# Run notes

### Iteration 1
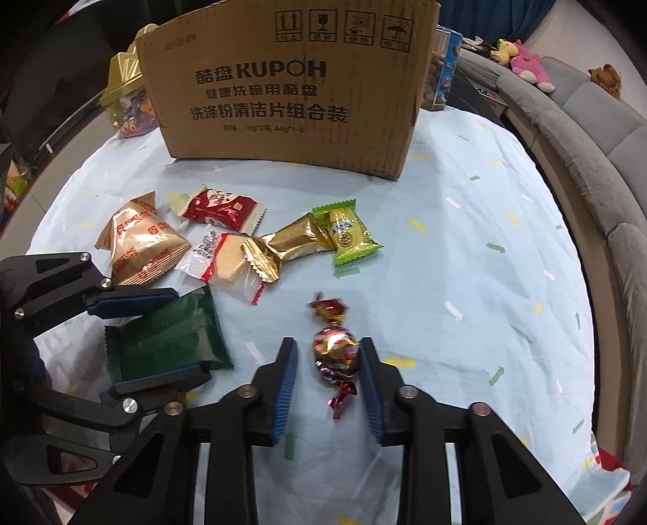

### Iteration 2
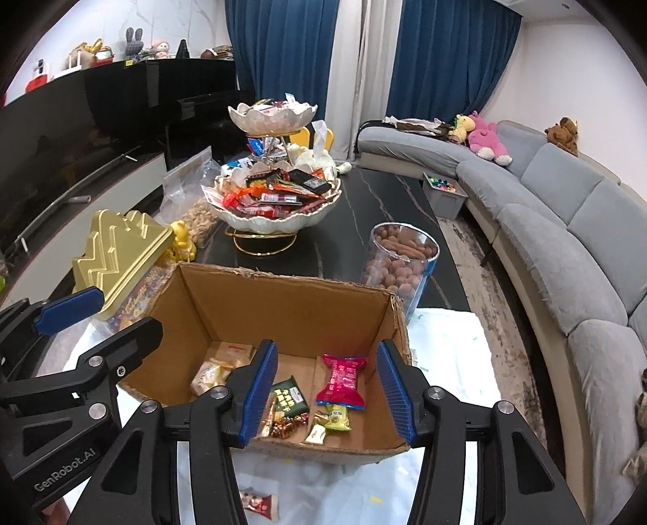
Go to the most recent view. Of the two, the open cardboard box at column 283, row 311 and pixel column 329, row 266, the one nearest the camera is the open cardboard box at column 283, row 311.
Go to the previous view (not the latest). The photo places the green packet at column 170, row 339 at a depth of 12 centimetres.
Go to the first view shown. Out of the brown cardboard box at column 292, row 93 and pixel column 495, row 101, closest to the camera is the brown cardboard box at column 292, row 93.
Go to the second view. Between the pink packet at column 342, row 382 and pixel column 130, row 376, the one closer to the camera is pixel column 130, row 376.
